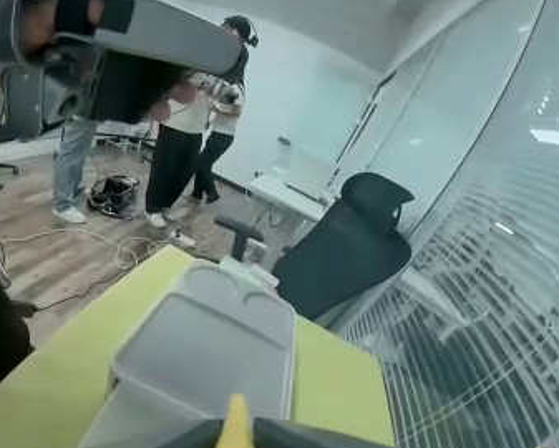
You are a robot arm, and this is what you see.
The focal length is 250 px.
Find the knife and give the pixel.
No knife in this image.
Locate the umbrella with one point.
Not in this picture.
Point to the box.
column 203, row 350
